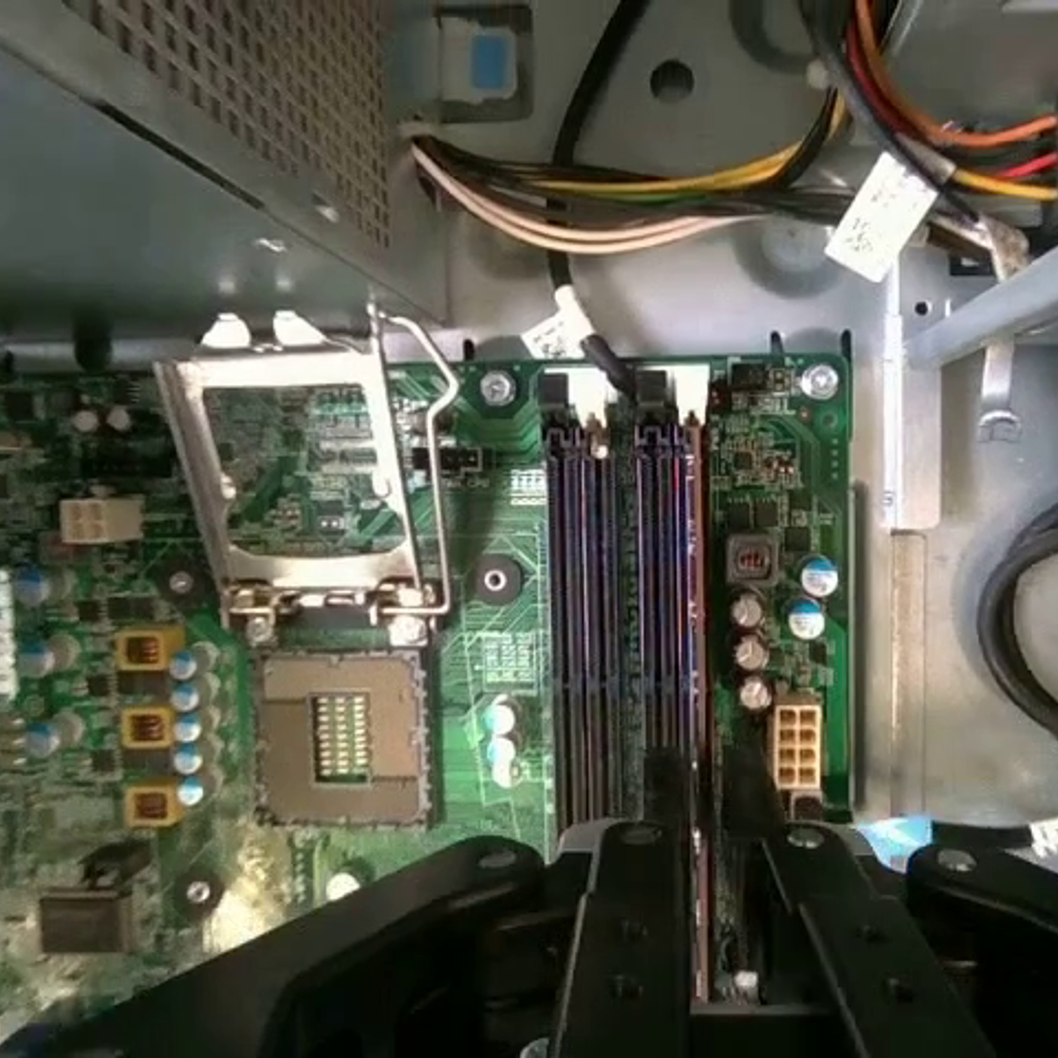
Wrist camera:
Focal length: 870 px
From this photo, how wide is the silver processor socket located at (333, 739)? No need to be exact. 4 centimetres
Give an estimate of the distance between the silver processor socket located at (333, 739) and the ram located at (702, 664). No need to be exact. 9 centimetres
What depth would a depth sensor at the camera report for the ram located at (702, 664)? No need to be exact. 19 centimetres
